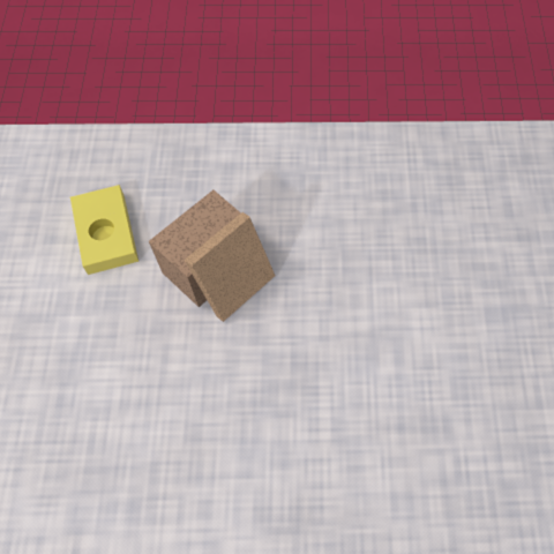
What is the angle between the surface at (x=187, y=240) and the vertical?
90 degrees.
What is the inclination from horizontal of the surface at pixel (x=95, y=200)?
0 degrees.
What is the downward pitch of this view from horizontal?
62 degrees.
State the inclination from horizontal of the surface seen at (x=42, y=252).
0 degrees.
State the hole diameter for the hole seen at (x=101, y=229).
22 mm.
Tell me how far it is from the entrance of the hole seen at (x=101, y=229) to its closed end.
12 mm.
